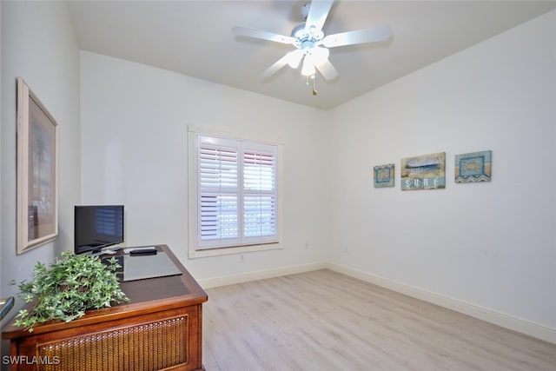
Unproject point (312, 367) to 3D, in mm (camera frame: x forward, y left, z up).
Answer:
(1842, -246, -1306)

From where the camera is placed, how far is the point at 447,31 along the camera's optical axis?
8.07 feet

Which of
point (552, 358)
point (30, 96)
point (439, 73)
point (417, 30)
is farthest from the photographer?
point (439, 73)

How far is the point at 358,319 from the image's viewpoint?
2.57m

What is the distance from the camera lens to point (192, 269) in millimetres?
3365

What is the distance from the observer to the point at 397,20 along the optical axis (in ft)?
7.59

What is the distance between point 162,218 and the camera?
10.5ft

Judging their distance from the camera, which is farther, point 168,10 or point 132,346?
point 168,10

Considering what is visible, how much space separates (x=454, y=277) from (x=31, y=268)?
356 centimetres

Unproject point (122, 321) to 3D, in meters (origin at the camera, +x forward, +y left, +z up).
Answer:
(0.98, 0.59, -0.52)

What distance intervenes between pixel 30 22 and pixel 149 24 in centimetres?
123

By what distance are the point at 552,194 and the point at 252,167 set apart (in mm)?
3219

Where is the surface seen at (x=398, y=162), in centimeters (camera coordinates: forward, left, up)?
(343, -160, 31)

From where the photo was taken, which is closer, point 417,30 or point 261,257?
point 417,30

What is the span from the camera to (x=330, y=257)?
176 inches

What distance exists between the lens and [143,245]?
10.0 ft

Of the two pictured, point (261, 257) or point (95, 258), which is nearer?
point (95, 258)

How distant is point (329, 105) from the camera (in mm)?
4410

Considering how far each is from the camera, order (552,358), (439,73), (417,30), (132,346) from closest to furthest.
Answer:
(132,346) < (552,358) < (417,30) < (439,73)

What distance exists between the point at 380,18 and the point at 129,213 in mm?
3283

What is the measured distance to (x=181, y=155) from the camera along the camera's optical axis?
3.34 meters

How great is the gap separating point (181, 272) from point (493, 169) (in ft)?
9.65

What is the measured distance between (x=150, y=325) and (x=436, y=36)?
128 inches
